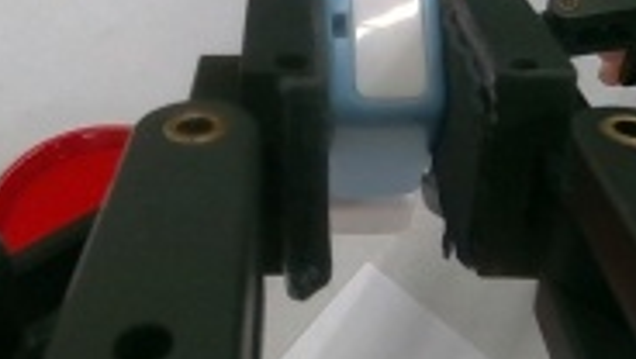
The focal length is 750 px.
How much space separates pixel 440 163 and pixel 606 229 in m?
0.04

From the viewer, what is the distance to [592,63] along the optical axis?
340 mm

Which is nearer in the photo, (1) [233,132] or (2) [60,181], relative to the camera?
(1) [233,132]

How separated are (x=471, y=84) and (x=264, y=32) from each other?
0.086 feet

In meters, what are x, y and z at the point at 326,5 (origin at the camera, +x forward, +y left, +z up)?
(0.103, -0.001, 0.024)

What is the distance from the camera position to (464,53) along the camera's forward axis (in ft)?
0.30

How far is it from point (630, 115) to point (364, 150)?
0.04 m

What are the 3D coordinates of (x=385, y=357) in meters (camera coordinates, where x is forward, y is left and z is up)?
(0.229, -0.020, -0.052)

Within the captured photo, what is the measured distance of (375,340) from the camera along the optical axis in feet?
0.76

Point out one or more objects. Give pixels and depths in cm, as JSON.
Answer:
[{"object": "pale blue block", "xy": [378, 81], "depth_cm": 9.8}]

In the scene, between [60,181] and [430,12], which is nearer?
[430,12]

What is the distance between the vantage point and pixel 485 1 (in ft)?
0.31

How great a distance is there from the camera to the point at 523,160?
0.282 ft

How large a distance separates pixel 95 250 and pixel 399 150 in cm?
5.2

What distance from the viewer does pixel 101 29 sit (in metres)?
0.28

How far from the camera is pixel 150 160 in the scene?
0.07 m

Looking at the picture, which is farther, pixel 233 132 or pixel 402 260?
pixel 402 260

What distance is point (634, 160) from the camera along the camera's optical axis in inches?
2.91
